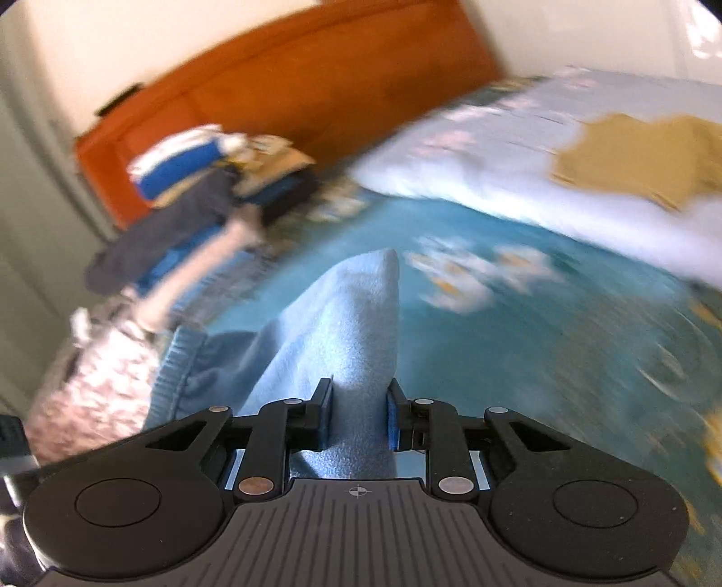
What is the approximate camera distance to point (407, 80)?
3.624ft

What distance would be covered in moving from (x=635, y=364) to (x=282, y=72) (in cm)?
121.0

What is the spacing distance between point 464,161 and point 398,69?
0.87 metres

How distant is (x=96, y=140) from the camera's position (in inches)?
29.44

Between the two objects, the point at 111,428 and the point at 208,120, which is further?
the point at 208,120

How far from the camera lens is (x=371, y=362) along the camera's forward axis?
5.42 inches

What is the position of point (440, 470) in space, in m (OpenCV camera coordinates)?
(0.017, 0.033, 0.063)

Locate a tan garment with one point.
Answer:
(641, 158)

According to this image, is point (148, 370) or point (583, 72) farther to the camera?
point (583, 72)

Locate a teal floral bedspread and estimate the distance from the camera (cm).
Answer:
(496,339), 31.6 cm

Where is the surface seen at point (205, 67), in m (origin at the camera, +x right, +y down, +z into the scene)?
(-0.498, -0.795, 0.817)

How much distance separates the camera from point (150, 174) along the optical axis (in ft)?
2.32

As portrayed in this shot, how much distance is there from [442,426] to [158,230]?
0.65 meters

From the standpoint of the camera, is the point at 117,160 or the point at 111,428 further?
the point at 117,160

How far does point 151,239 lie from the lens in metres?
0.56

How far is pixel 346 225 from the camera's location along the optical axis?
68.7cm

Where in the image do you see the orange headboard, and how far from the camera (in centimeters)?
(315, 86), 98.2 centimeters

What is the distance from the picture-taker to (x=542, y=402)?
24.2 centimetres

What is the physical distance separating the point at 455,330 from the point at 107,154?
113.4 cm

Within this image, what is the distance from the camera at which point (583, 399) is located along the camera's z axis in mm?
223
